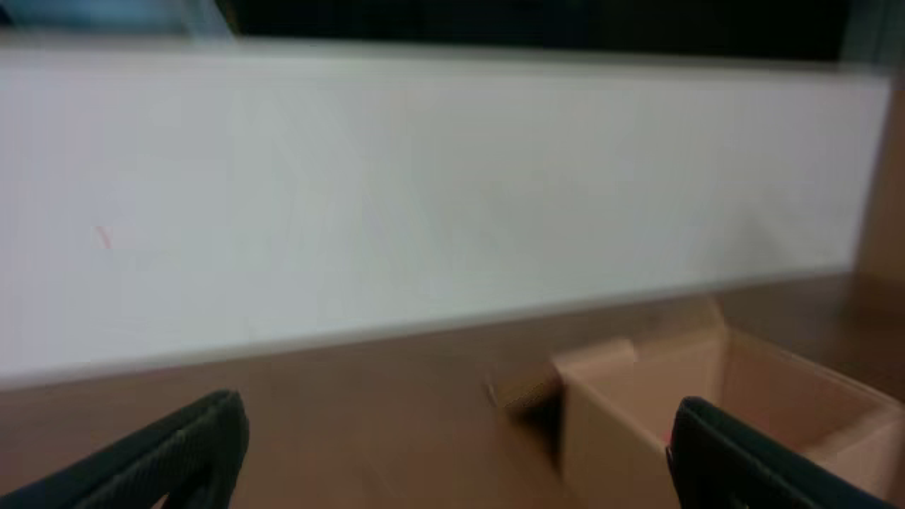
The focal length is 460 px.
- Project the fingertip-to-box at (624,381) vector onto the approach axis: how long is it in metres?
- 0.238m
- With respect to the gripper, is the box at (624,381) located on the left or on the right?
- Right
